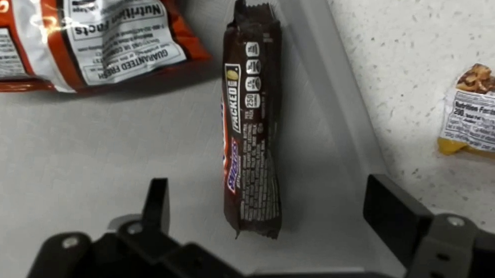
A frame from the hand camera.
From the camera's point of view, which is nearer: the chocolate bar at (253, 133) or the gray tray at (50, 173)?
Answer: chocolate bar
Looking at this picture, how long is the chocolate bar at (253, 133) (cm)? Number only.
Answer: 12.8
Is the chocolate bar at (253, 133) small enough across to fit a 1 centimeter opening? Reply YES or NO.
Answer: NO.
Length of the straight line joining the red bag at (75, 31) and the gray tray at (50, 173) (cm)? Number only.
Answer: 11.7
